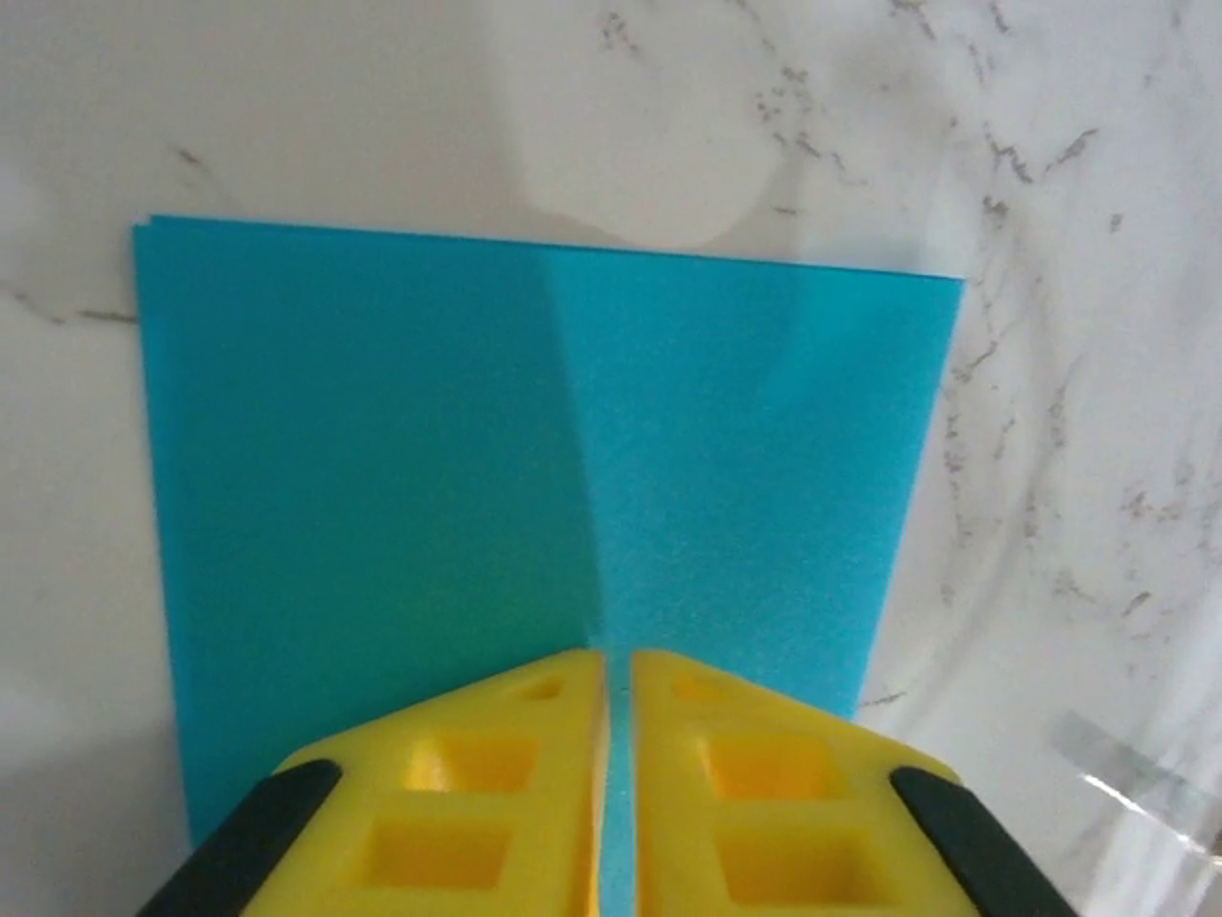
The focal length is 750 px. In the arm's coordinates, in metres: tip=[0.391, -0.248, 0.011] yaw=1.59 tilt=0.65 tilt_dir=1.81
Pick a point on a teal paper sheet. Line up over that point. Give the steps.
Teal paper sheet: at (451, 459)
Going straight down, the gripper lands at: (616, 688)
Offset right in the image ≈ -0.020 m
Offset up in the image ≈ 0.036 m
Image right, in the arm's axes = (cos(yaw), sin(yaw)) = (cos(1.59), sin(1.59)) = (-0.019, 1.000)
Image up, in the arm's axes = (-sin(yaw), cos(yaw)) = (-1.000, -0.019)
Move = offset right × image right + offset up × image up = -0.020 × (-0.019, 1.000) + 0.036 × (-1.000, -0.019) = (-0.036, -0.021) m
New position = tip + move = (0.391, -0.248) + (-0.036, -0.021) = (0.355, -0.269) m
Length of the move = √((-0.036)² + (-0.021)²) = 0.042 m
Lined up to begin with (within 0.02 m)? 0.042 ≥ 0.02, so no
